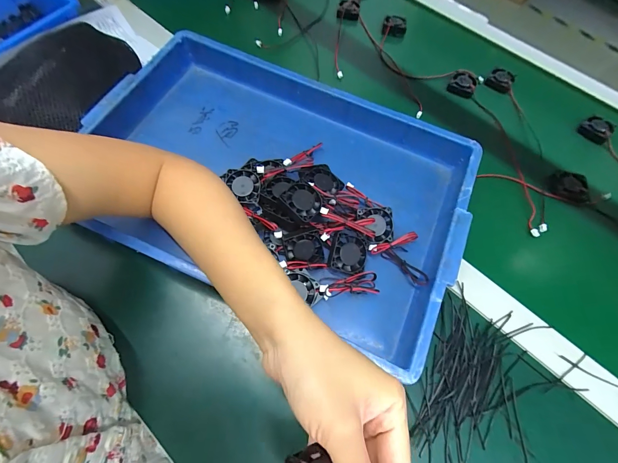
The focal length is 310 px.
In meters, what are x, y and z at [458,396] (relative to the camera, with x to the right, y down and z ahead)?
(0.142, 0.157, 0.294)

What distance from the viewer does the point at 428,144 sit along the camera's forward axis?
1.298 ft

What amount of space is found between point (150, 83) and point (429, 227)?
0.394 m

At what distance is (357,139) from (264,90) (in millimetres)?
148

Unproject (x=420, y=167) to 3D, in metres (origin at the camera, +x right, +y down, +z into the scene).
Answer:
(0.146, -0.083, 0.404)

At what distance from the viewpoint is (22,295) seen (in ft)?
0.643

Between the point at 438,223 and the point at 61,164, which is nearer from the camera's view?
the point at 61,164

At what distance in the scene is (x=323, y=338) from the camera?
0.609ft

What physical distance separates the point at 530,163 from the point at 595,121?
134 millimetres

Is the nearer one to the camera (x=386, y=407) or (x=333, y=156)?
(x=386, y=407)

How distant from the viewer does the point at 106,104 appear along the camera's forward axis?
376 millimetres

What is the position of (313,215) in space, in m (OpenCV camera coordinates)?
(0.005, -0.016, 0.320)

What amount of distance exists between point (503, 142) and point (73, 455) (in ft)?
1.881

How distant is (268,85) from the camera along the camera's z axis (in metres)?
0.427

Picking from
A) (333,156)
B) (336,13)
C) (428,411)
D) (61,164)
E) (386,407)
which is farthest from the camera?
(336,13)

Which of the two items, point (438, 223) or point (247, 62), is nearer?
point (438, 223)

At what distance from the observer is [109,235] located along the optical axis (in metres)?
0.301

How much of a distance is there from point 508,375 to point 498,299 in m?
0.076

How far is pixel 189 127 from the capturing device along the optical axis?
1.380ft

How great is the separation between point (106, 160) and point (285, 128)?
0.235 meters

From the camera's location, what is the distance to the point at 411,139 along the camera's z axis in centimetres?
39.9

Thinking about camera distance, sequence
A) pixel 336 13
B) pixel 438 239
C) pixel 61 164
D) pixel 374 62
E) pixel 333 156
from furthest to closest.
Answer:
pixel 336 13
pixel 374 62
pixel 333 156
pixel 438 239
pixel 61 164

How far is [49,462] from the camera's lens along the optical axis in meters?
0.164
